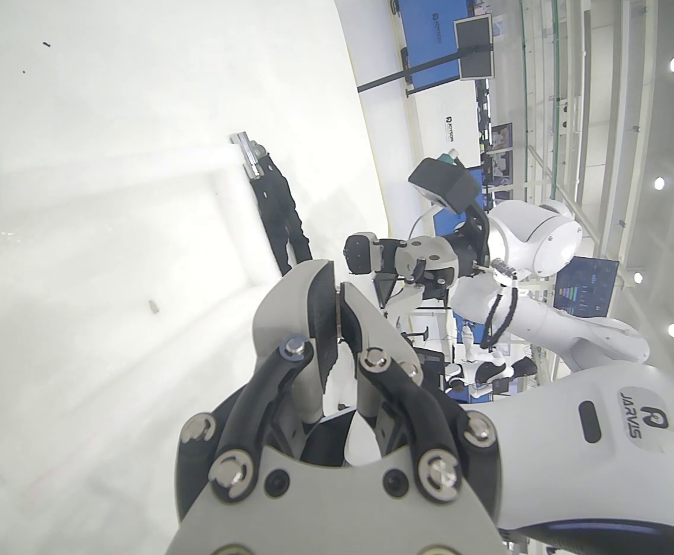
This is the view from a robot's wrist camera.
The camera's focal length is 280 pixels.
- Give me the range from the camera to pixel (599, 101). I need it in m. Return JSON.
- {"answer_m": 3.851}
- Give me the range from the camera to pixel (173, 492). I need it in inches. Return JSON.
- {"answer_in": 9.3}
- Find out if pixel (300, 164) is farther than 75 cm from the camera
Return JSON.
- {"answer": false}
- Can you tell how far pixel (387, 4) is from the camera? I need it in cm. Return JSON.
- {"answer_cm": 352.1}
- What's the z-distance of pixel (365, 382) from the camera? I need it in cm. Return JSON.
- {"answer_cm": 8.8}
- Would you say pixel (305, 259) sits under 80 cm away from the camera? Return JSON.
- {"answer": true}
